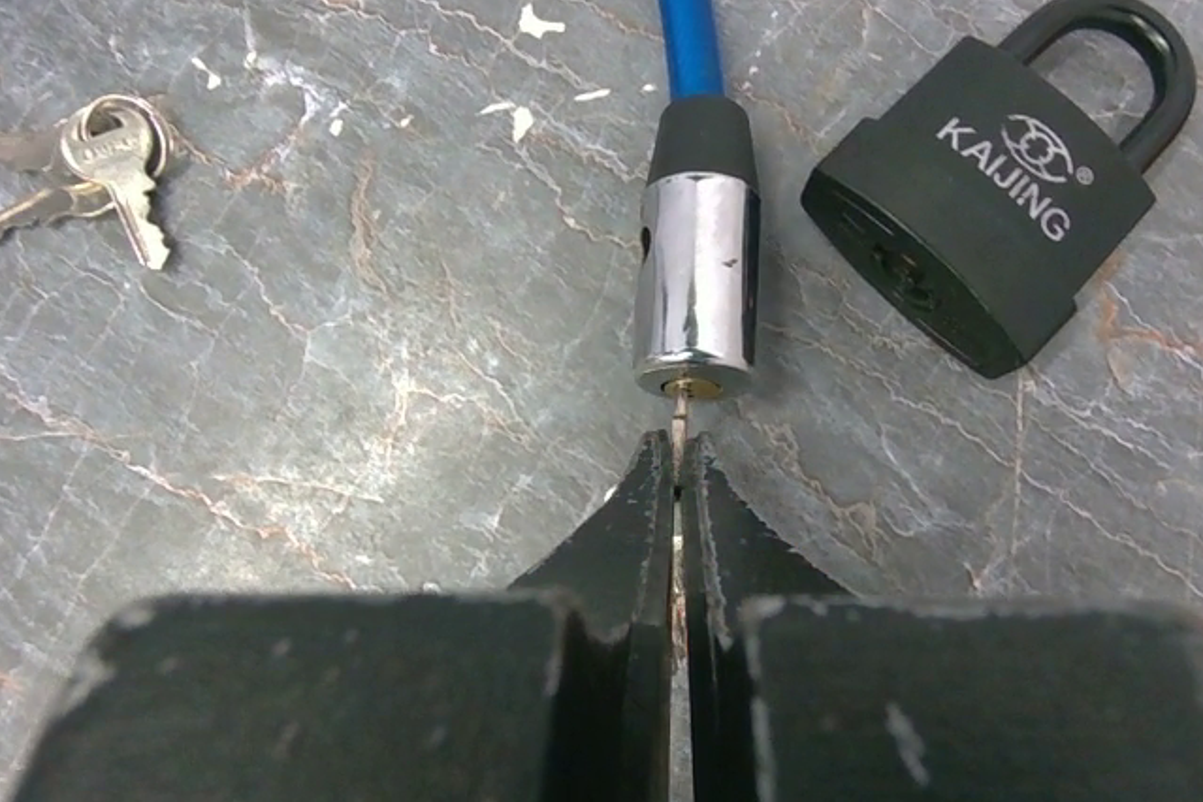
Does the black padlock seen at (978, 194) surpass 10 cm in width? nope
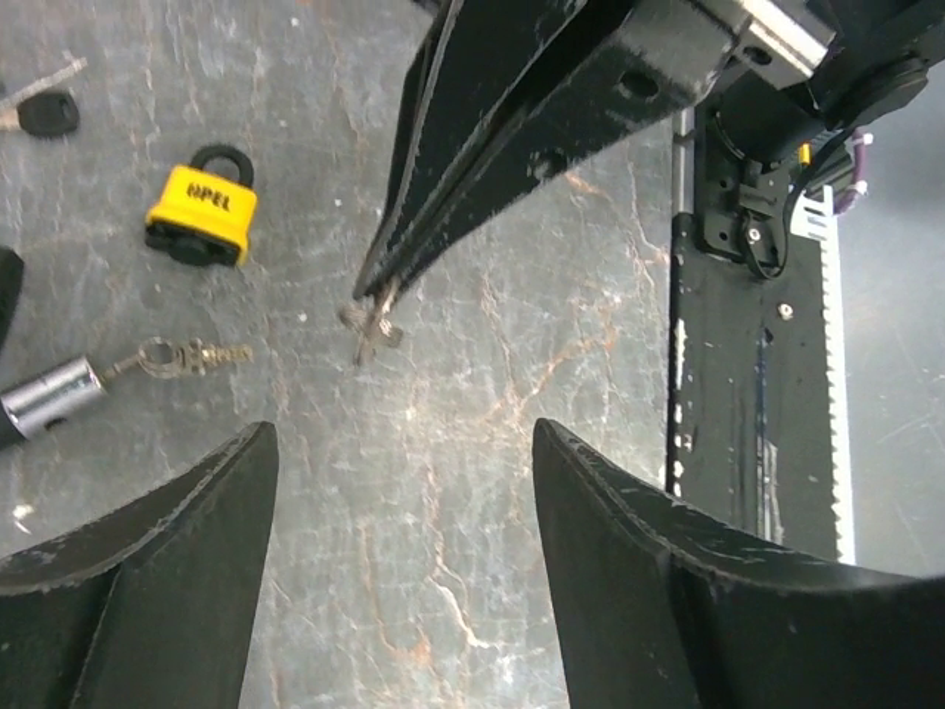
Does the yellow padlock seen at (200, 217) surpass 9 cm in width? nope
